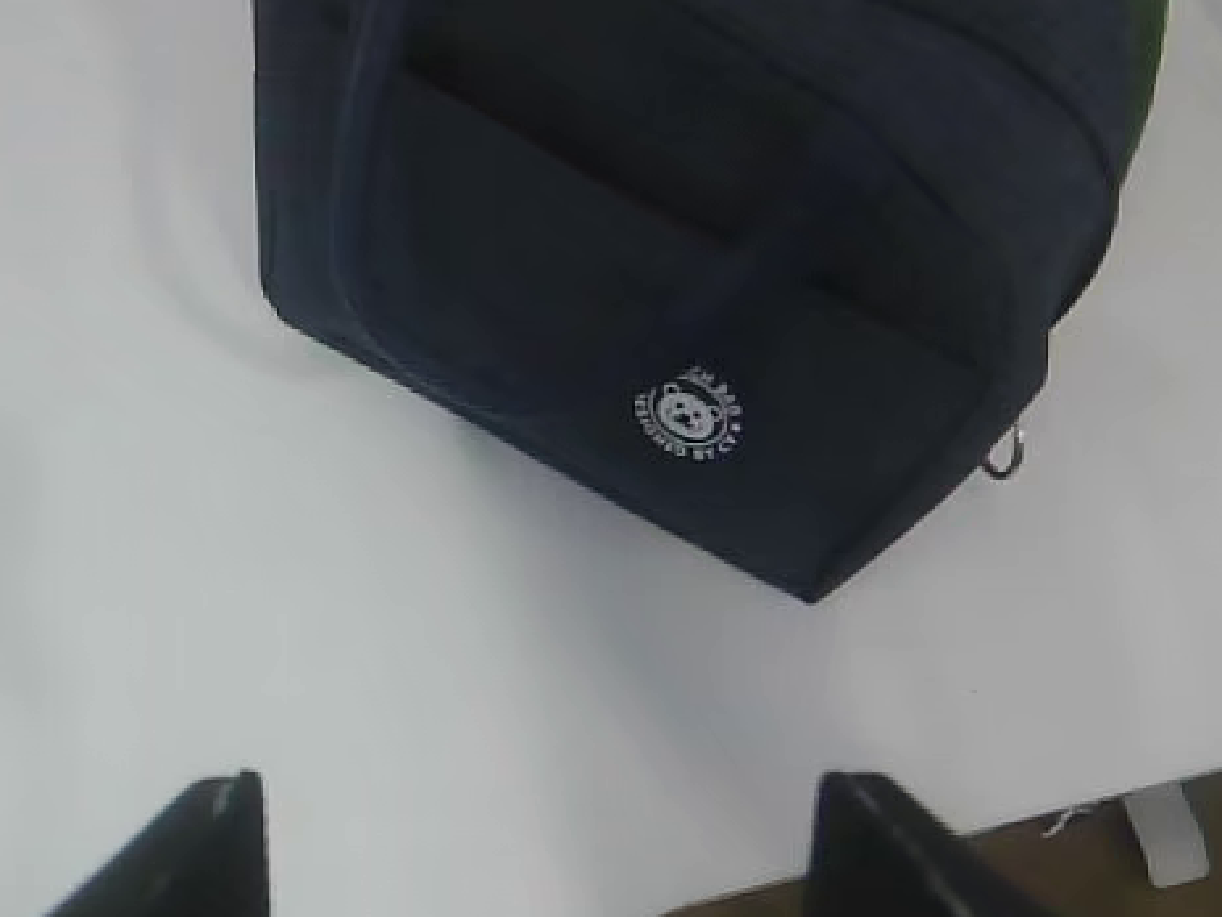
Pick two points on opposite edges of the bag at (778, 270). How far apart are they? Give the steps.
Actual size ≈ 26.1 cm
Edges: (259, 270), (1096, 270)
Apparent size = 1096 - 259 = 837 px
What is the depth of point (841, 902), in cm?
10.8
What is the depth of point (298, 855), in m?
0.393
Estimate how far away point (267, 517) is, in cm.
43.3
